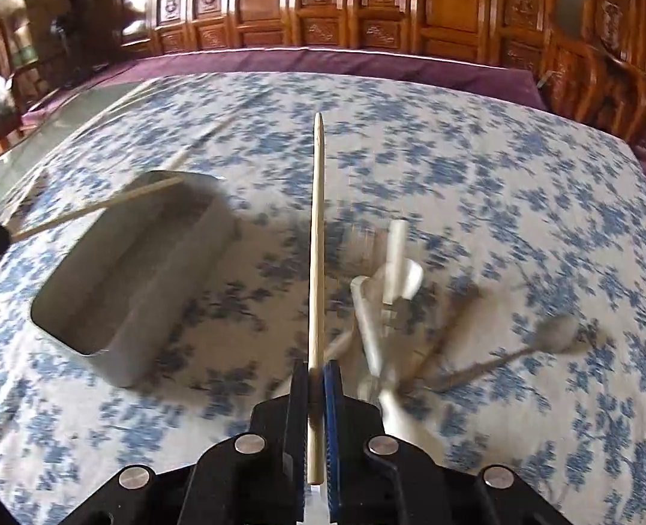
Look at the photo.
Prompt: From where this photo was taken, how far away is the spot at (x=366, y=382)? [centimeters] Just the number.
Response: 25.4

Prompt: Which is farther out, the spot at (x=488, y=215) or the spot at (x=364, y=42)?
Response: spot at (x=364, y=42)

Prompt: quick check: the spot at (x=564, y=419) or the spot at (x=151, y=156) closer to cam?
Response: spot at (x=564, y=419)

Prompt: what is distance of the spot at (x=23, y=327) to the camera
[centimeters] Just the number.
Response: 29.8

